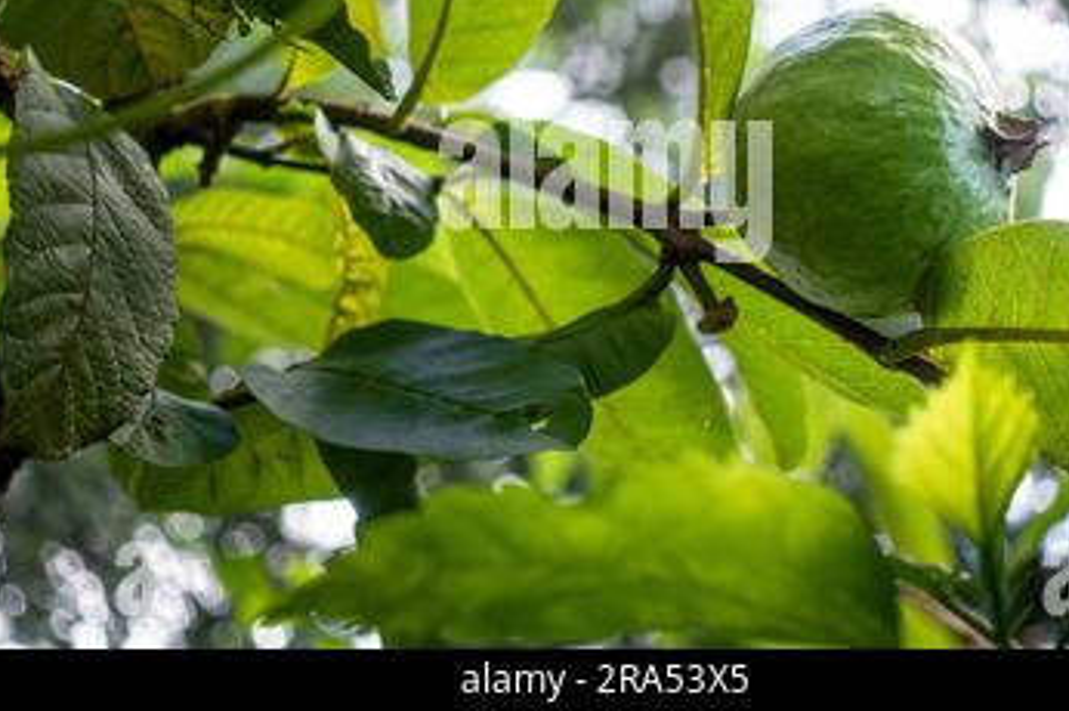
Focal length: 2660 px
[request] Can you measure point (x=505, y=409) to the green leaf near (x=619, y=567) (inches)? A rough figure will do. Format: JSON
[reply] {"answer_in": 5}
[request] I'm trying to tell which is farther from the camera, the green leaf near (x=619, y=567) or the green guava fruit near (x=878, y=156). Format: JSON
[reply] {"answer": "green guava fruit"}
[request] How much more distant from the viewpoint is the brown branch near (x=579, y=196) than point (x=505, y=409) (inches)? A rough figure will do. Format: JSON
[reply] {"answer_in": 4}
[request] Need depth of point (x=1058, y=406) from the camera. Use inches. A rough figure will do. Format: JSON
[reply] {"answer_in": 22}
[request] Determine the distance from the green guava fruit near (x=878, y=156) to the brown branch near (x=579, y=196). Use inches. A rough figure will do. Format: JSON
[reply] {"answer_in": 4}
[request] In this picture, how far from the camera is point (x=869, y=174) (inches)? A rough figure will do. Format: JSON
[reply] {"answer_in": 23}
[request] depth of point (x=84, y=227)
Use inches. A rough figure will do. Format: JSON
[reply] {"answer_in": 21}
